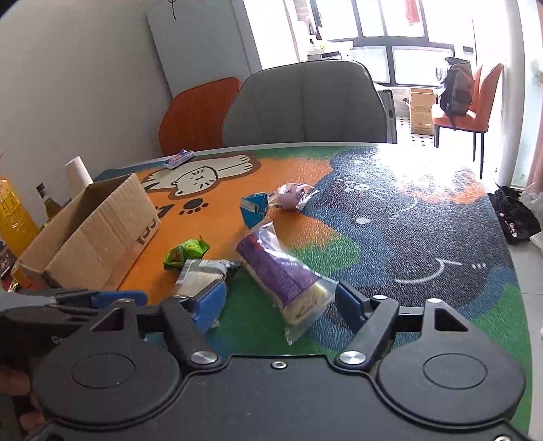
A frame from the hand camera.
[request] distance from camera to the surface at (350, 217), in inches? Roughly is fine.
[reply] 12 in, roughly.
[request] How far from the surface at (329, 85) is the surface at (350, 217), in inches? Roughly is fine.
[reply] Roughly 19 in.
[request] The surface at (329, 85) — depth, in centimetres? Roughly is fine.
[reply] It's roughly 60 cm from the lens.
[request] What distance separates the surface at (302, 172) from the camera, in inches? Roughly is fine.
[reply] About 16 in.
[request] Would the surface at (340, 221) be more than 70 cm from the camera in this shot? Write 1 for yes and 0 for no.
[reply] 0
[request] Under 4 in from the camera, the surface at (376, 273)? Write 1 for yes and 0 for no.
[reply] 0
